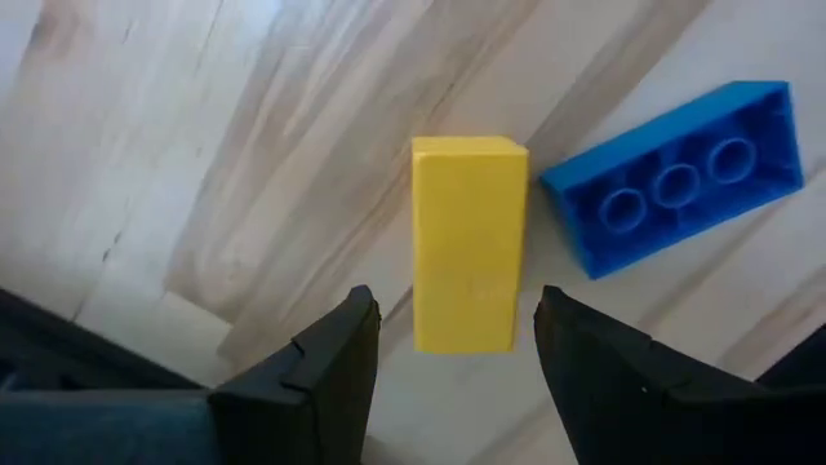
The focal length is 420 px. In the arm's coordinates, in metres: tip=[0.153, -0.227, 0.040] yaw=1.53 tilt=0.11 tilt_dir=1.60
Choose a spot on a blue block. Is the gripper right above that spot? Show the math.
Blue block: at (671, 181)
Going straight down, the gripper lands at: (450, 294)
Gap right in the image ≈ 0.061 m
Gap up in the image ≈ 0.031 m
Image right, in the arm's axes = (cos(yaw), sin(yaw)) = (cos(1.53), sin(1.53)) = (0.041, 0.999)
Image up, in the arm's axes = (-sin(yaw), cos(yaw)) = (-0.999, 0.041)
Move = gap right × image right + gap up × image up = 0.061 × (0.041, 0.999) + 0.031 × (-0.999, 0.041) = (-0.028, 0.062) m
Goal = tip + move = (0.153, -0.227) + (-0.028, 0.062) = (0.125, -0.165) m
Length of the move = √((-0.028)² + 0.062²) = 0.068 m
Lined up (within 0.02 m)? 0.068 ≥ 0.02, so no
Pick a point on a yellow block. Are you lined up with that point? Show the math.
Yellow block: at (469, 243)
Going straight down, the gripper lands at: (450, 294)
Gap right in the image ≈ 0.004 m
Gap up in the image ≈ 0.016 m
Image right, in the arm's axes = (cos(yaw), sin(yaw)) = (cos(1.53), sin(1.53)) = (0.041, 0.999)
Image up, in the arm's axes = (-sin(yaw), cos(yaw)) = (-0.999, 0.041)
Move = gap right × image right + gap up × image up = 0.004 × (0.041, 0.999) + 0.016 × (-0.999, 0.041) = (-0.016, 0.005) m
Goal = tip + move = (0.153, -0.227) + (-0.016, 0.005) = (0.137, -0.222) m
Length of the move = √((-0.016)² + 0.005²) = 0.017 m
Lined up (within 0.02 m)? 0.017 < 0.02, so yes
